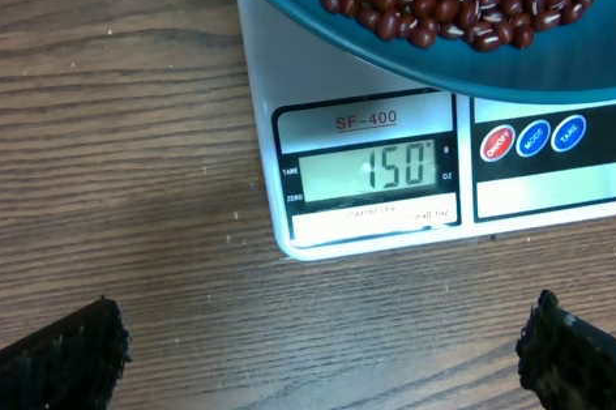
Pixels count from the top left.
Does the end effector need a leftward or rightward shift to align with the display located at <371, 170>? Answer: right
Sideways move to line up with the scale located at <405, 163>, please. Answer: 2.9 cm right
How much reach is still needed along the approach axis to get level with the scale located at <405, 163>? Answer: roughly 7.8 cm
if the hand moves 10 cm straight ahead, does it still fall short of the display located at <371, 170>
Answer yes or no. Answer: no
